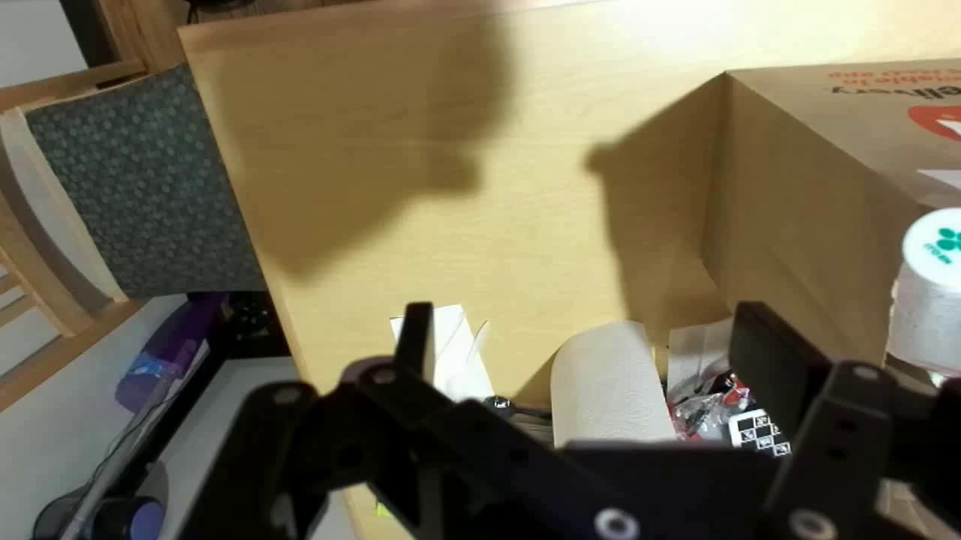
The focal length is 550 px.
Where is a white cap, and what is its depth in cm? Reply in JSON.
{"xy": [932, 237], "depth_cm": 21.0}
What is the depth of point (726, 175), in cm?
51.9
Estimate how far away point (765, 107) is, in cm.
41.0
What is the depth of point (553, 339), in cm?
69.7
